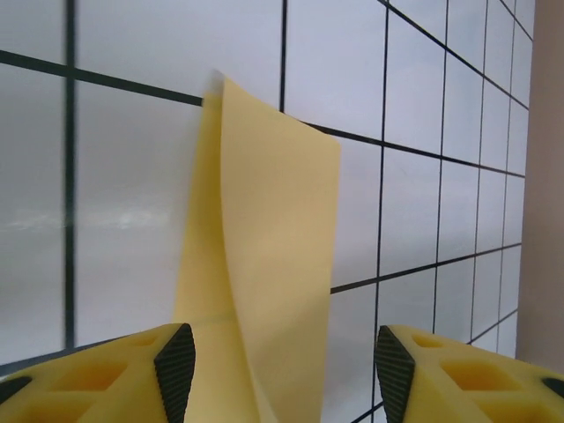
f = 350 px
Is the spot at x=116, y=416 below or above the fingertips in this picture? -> The spot at x=116, y=416 appears below the fingertips in the picture.
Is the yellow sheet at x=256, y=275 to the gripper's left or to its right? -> To line up with the yellow sheet at x=256, y=275, the gripper must shift left.
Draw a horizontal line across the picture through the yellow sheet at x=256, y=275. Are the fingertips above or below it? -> The fingertips appear below the yellow sheet at x=256, y=275 in the picture.
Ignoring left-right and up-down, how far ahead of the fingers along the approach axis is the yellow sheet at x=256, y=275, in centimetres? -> Looking down the gripper's axis, the fingertips are behind the yellow sheet at x=256, y=275 by 7.8 cm.
